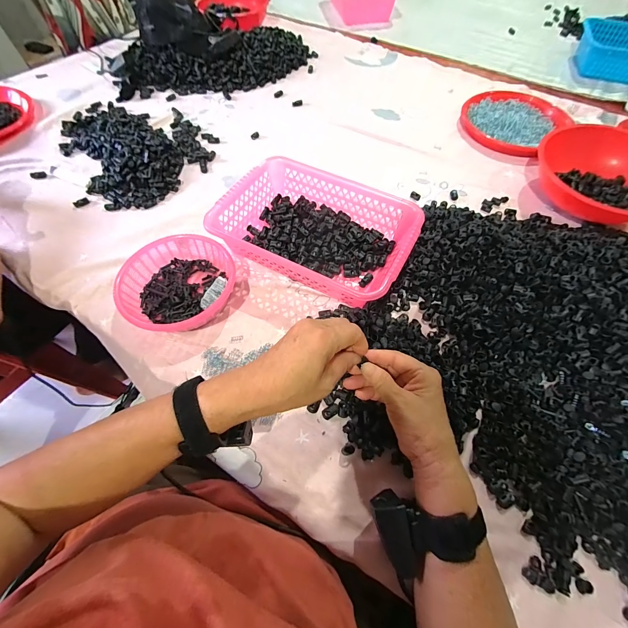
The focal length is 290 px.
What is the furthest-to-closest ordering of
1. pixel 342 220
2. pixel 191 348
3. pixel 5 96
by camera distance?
1. pixel 5 96
2. pixel 342 220
3. pixel 191 348

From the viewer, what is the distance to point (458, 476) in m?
0.278

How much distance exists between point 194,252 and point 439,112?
722mm

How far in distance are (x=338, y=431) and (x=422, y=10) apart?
5.158 ft

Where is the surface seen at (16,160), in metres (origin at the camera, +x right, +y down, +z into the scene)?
(-0.651, -0.335, 0.642)

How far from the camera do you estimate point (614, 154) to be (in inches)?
22.12

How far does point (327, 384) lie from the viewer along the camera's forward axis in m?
0.282

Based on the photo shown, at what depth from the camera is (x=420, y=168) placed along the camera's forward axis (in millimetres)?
645

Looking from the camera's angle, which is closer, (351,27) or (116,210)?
(116,210)

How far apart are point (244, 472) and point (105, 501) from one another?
148mm

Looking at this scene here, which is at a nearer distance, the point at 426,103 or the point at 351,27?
the point at 426,103

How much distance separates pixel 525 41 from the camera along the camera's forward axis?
3.248 ft

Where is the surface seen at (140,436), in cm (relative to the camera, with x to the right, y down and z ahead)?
(-14.8, 10.4, 24.9)

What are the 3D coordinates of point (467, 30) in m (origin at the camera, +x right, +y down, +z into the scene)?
(0.558, -1.033, 1.069)

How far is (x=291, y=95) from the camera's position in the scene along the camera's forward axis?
0.802m

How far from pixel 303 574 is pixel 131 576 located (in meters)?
0.141

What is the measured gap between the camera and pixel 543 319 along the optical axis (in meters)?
0.417

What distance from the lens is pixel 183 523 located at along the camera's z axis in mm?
275

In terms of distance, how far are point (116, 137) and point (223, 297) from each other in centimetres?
50.6

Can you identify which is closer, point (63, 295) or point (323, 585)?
point (323, 585)

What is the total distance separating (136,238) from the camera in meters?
0.535

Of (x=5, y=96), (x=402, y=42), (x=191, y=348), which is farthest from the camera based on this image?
(x=402, y=42)

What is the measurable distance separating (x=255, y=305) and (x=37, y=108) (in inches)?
32.37
